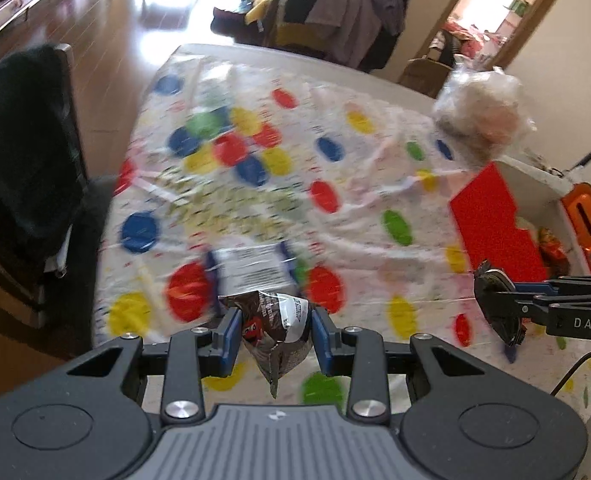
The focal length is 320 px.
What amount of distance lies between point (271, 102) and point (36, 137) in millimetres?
382

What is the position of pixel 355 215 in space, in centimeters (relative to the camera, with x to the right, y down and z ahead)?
(7.1, -3.0, 37.6)

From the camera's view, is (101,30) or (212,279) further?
(101,30)

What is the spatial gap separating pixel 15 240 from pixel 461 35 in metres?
4.03

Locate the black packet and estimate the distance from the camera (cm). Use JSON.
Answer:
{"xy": [504, 328], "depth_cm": 19.5}

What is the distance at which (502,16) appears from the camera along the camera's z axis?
2.16m

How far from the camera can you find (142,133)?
1.081 ft

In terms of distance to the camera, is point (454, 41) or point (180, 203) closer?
point (180, 203)

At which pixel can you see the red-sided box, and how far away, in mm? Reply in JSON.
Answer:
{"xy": [493, 228], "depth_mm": 377}

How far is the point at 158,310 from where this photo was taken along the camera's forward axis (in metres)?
0.24

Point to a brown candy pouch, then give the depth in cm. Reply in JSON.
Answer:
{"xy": [278, 339], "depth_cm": 14.0}

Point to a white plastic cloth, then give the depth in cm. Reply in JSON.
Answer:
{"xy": [344, 211], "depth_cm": 37.2}

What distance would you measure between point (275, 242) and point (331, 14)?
70.39 inches

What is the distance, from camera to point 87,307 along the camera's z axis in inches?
19.18

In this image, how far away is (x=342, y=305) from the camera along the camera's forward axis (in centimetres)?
30.7

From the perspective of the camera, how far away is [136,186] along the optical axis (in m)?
0.29

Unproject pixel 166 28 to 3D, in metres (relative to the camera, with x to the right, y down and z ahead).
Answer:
(-0.952, -1.606, 1.885)

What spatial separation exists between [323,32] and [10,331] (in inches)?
79.12

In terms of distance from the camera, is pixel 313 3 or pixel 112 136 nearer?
pixel 112 136

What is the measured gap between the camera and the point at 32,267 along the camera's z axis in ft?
1.39

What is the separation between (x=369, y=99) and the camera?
21.58 inches
